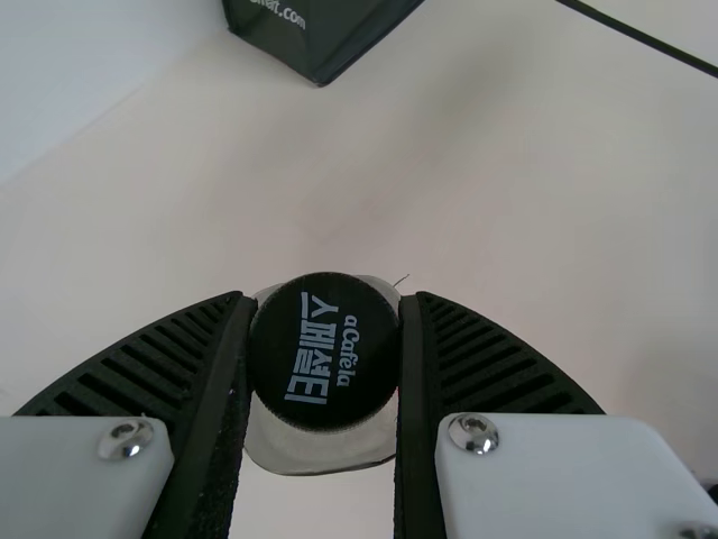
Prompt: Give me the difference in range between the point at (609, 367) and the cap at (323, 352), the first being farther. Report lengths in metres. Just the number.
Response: 0.221

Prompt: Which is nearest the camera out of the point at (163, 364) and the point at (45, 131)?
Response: point at (163, 364)

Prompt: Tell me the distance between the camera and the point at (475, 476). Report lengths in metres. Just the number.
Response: 0.061

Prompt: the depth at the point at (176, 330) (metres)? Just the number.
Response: 0.102

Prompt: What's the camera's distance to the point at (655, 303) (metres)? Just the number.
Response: 0.349

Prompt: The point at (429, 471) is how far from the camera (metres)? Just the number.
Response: 0.068

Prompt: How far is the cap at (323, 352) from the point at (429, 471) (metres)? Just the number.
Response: 0.044

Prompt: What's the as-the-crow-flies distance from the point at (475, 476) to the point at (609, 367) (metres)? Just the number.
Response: 0.321

